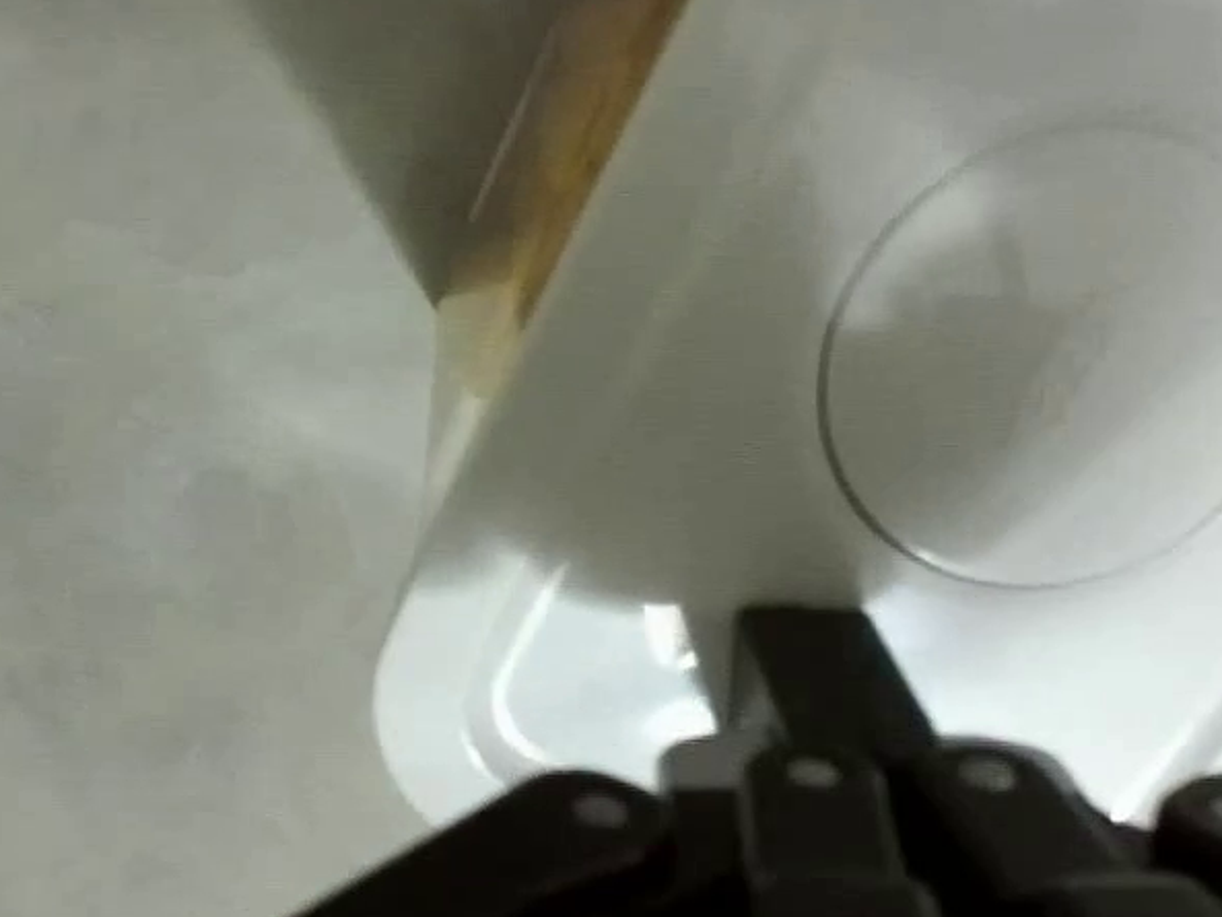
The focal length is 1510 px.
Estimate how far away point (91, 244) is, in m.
0.309
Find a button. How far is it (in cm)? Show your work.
Position in the image: (1068, 357)
Opposite edges: (914, 557), (1212, 159)
Span in the image = sqrt((1212 - 914)**2 + (557 - 159)**2) = 497 px
Real span ~ 5.0 cm
Distance = focal length * real span / span in the image = 1510 * 5.0 / 497 = 15.2 cm
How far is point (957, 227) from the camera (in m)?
0.150
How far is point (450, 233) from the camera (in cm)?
31.1
